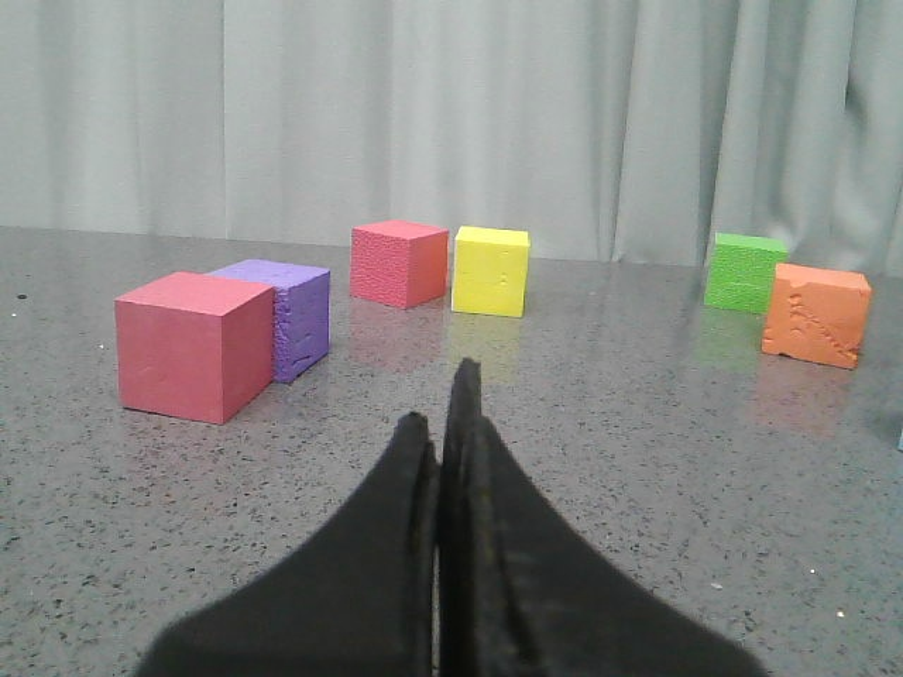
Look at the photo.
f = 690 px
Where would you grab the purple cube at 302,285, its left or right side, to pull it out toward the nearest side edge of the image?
left
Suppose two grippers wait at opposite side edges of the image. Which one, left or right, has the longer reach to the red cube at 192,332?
right
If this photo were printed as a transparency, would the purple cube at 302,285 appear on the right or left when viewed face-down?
right
